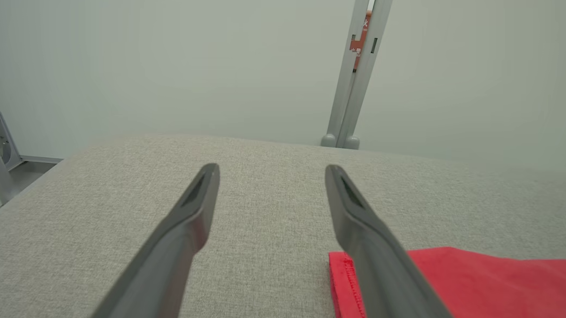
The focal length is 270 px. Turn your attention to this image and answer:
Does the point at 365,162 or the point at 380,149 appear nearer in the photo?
the point at 365,162

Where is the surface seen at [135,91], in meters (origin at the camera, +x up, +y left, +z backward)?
(0.183, 0.395, -0.677)

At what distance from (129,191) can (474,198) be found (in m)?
0.404

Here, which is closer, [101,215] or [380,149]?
[101,215]

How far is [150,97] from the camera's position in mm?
686

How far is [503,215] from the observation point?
309 millimetres

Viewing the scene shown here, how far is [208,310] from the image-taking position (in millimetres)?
178

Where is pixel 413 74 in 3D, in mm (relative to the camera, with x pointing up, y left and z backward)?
(213, -326, -682)

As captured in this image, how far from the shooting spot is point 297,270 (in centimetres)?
21.4

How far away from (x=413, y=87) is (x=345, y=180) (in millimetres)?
704

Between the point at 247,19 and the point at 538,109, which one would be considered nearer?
the point at 247,19

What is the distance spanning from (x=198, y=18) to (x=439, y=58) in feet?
1.917

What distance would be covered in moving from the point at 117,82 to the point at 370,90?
0.667 metres

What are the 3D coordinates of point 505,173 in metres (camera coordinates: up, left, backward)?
(-0.021, -0.340, -0.420)

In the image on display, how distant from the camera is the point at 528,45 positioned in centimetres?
65.1

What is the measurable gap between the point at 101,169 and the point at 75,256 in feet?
0.453

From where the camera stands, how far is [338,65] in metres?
0.667

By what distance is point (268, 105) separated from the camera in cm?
71.3

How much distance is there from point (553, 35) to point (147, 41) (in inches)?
38.50

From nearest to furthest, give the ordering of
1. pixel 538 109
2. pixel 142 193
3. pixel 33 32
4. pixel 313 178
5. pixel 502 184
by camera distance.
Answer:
1. pixel 142 193
2. pixel 313 178
3. pixel 502 184
4. pixel 33 32
5. pixel 538 109

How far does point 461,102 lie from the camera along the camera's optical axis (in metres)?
0.722

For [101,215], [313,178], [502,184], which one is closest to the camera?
[101,215]

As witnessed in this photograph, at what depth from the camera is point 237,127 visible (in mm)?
743
